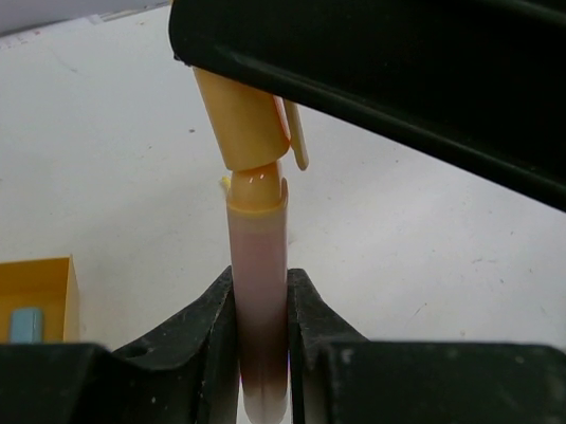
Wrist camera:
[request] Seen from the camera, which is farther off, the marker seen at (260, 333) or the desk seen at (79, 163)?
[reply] The desk.
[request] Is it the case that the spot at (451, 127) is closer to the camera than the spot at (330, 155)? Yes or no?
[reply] Yes.
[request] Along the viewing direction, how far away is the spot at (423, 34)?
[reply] ~2.5 inches.
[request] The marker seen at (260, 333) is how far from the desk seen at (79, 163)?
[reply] ~15.4 inches.
